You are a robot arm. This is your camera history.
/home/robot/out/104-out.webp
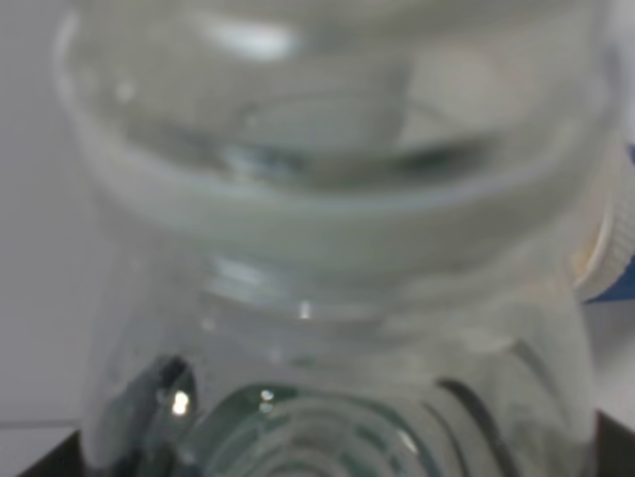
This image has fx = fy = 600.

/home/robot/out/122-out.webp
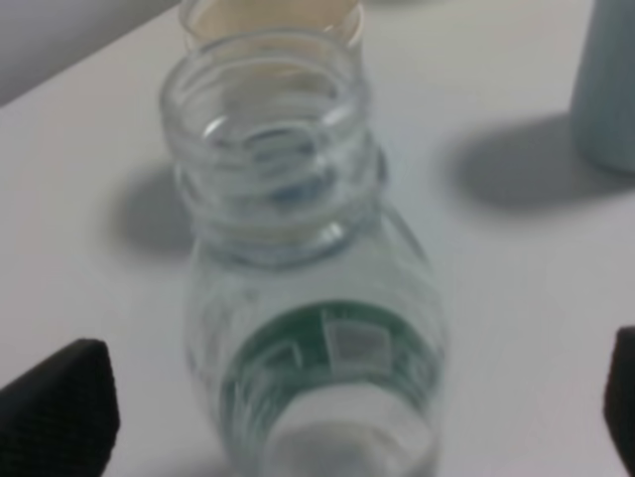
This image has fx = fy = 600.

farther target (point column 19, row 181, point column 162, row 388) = Point column 19, row 181.
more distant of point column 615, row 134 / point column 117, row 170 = Point column 117, row 170.
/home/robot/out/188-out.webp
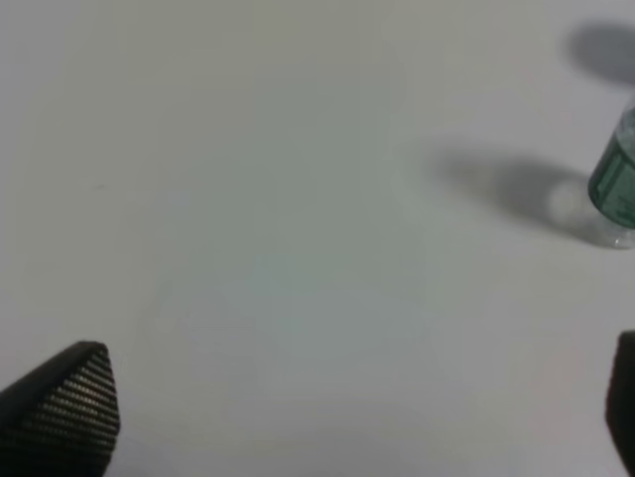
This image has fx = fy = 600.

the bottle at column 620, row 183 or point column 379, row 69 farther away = Point column 379, row 69.
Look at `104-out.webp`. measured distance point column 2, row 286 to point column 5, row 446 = 0.097 metres.
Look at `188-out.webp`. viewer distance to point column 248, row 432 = 0.259 metres.
